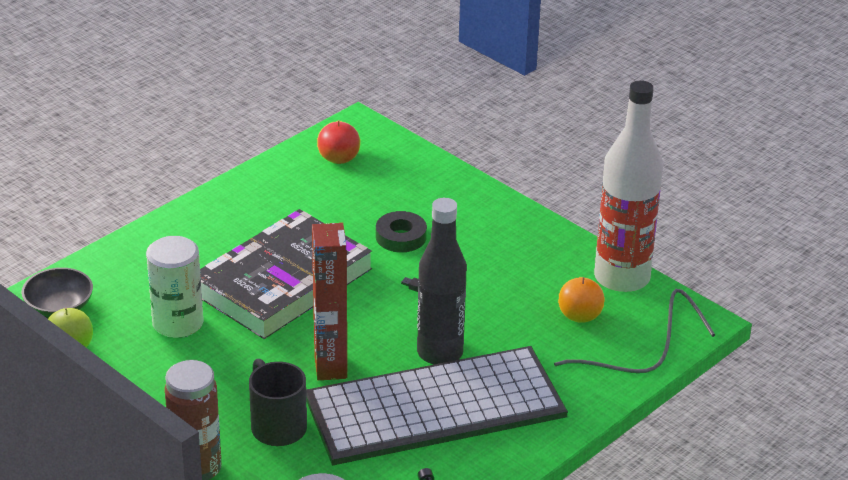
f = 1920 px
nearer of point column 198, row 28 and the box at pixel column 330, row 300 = The box at pixel column 330, row 300.
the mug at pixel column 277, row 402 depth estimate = 229 cm.
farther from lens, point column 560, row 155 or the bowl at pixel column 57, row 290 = Point column 560, row 155.
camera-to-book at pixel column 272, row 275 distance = 254 cm.
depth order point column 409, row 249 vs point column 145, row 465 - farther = Point column 409, row 249.
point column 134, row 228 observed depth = 267 cm.
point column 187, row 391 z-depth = 218 cm.
